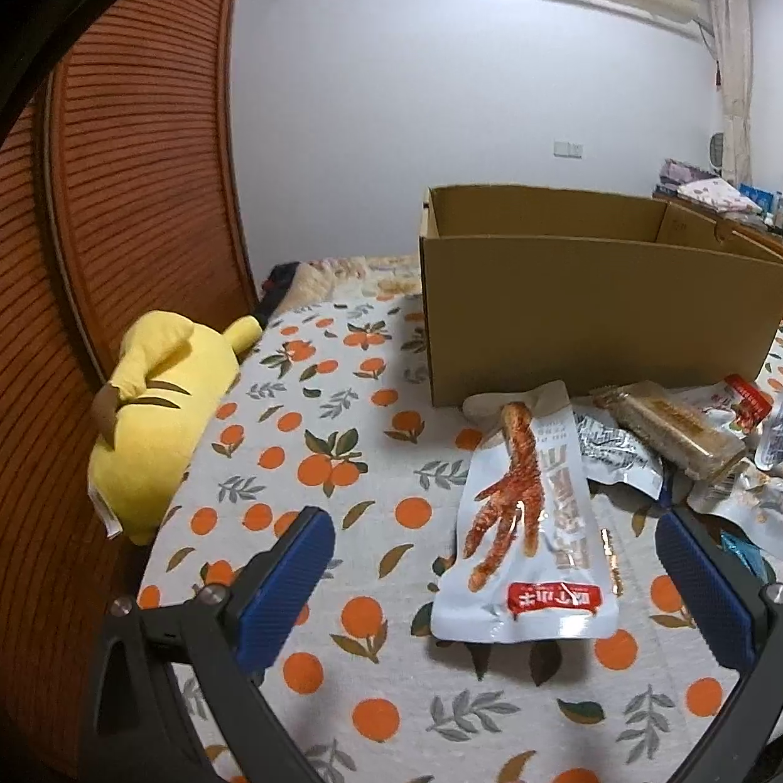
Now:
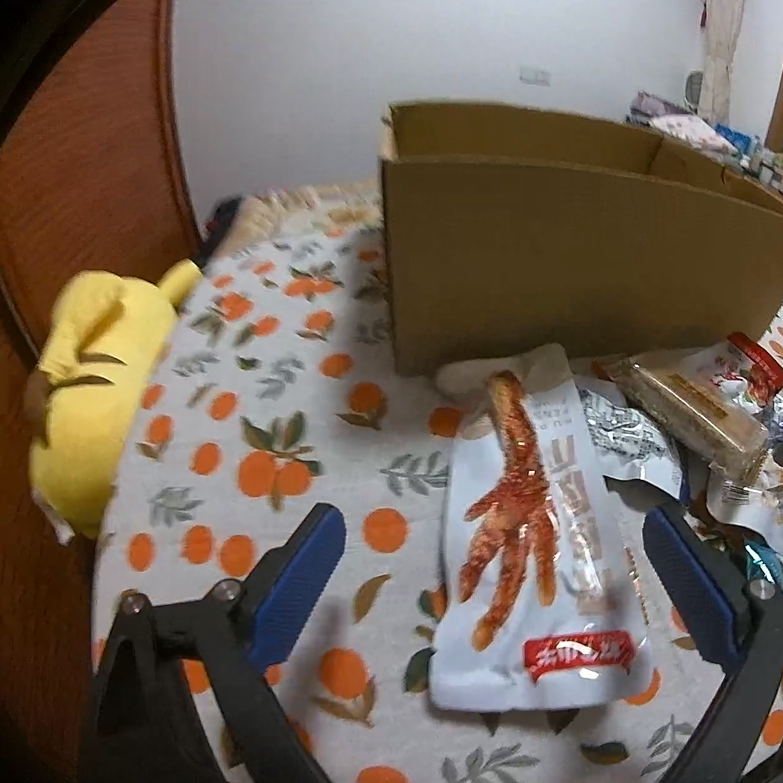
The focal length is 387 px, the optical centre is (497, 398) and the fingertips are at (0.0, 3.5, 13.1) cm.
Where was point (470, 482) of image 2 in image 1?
[482, 477]
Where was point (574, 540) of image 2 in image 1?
[558, 516]
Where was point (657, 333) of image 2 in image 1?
[654, 373]
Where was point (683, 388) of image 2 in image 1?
[664, 411]
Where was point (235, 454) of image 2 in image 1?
[297, 455]
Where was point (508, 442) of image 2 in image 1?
[514, 448]
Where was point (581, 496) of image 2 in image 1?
[566, 485]
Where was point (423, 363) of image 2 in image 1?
[454, 398]
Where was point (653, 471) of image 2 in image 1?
[635, 476]
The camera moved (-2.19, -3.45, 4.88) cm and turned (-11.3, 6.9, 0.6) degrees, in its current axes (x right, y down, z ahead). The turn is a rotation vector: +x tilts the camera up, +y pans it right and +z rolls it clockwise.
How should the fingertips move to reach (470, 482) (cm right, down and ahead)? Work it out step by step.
Match in image 1: (482, 477)
Lens distortion: small
Corrected for the turn = (482, 477) rotated by (11.3, -6.9, -0.6) degrees = (436, 400)
Shift in y = 400 - 482 = -82 px
Pixels from centre = 400 - 398 = 2 px
Depth = (focal length * move down - pixels from centre * move ahead) / shift = (387 * (-3.45) - 2 * 4.88) / (-82) = (-1335.15 - 9.76) / (-82) = -1344.91 / (-82) = 16.4 cm
Right of the camera = (x - centre x) * depth / focal length = (470 - 497) * 16.4 / 387 = -1.1 cm
Down from the camera = (y - centre y) * depth / focal length = (482 - 398) * 16.4 / 387 = 3.6 cm
Offset = (right, down, depth) - fingertips = (-1.1, 3.6, 16.4) - (0.0, 3.5, 13.1) = (-1.1, 0.1, 3.3) cm
Is that point where the fingertips would close? no
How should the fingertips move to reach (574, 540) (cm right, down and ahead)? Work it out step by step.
Match in image 1: (558, 516)
Lens distortion: small
Corrected for the turn = (558, 516) rotated by (11.3, -6.9, -0.6) degrees = (510, 435)
Shift in y = 435 - 540 = -105 px
Pixels from centre = 435 - 398 = 37 px
Depth = (focal length * move down - pixels from centre * move ahead) / shift = (387 * (-3.45) - 37 * 4.88) / (-105) = (-1335.15 - 180.56) / (-105) = -1515.71 / (-105) = 14.4 cm
Right of the camera: about 3.1 cm
Down from the camera: about 5.7 cm
Offset = (right, down, depth) - fingertips = (3.1, 5.7, 14.4) - (0.0, 3.5, 13.1) = (3.1, 2.2, 1.3) cm
Is that point where the fingertips would close? no
